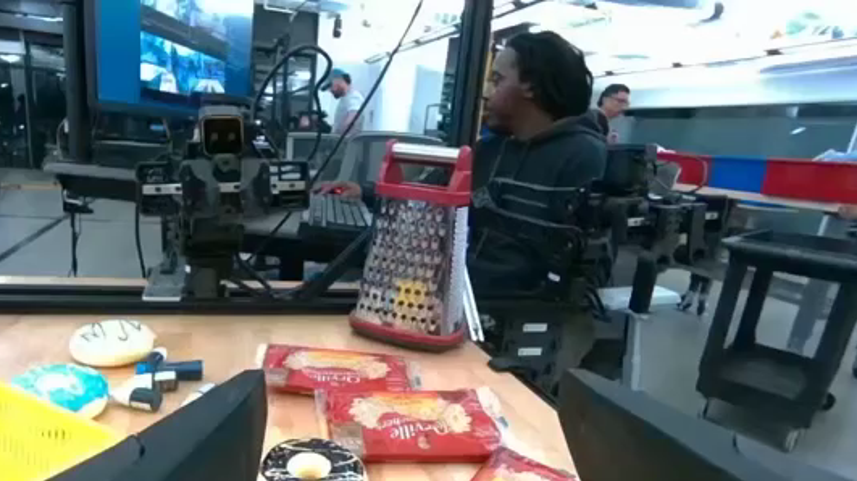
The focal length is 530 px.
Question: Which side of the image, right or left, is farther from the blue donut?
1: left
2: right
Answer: 2: right

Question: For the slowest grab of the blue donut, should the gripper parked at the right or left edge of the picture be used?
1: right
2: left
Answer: 1: right

